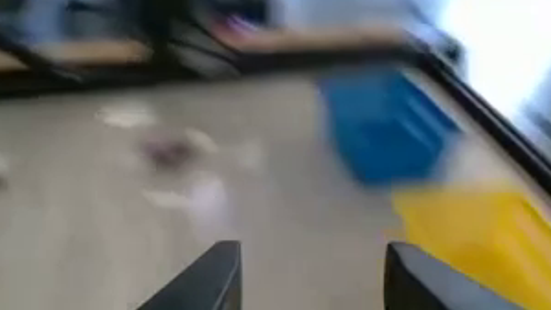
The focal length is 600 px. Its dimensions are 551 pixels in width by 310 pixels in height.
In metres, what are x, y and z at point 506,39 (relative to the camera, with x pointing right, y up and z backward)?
(1.178, 0.590, -3.076)

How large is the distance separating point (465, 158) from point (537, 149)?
7.7cm

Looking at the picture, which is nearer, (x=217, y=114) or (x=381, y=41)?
(x=217, y=114)

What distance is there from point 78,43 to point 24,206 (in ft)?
1.232

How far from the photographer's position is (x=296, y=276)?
48.6 cm

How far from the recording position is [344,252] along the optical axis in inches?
20.16

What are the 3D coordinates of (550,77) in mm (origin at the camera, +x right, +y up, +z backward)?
(1256, 352, -2745)

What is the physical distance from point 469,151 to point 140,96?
39.5 cm

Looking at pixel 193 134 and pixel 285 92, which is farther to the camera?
pixel 285 92

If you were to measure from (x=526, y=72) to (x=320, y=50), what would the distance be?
2.249m

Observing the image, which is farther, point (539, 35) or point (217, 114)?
point (539, 35)

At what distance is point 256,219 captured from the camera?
544mm

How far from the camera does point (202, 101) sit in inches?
28.49

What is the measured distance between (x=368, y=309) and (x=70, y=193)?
0.296 meters

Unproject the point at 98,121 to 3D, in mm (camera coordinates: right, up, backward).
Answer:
(-205, 38, -695)

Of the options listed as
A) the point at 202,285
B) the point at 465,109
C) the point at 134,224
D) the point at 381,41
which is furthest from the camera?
the point at 381,41

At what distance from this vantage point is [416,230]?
510mm

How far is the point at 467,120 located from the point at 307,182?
0.779 ft

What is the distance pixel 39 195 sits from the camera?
559 millimetres

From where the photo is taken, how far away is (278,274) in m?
0.487

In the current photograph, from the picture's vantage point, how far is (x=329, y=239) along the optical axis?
0.525m

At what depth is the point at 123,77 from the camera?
79.5 cm

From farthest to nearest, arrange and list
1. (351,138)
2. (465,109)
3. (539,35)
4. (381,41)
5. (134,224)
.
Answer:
(539,35), (381,41), (465,109), (351,138), (134,224)
